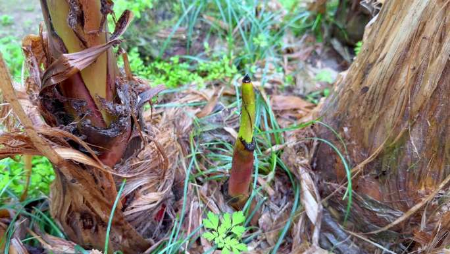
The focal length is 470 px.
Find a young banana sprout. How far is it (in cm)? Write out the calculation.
Position in the image: (243, 150)
Opposite edges: (237, 208), (249, 77)
Size in pixels = sqrt((249 - 237)**2 + (208 - 77)**2) = 132 px
Real size ~ 24.0 cm
Depth = focal length * real size / size in pixels = 470 * 24.0 / 132 = 85.5 cm
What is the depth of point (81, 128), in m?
0.77
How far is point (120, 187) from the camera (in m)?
0.86
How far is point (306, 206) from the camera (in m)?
0.97
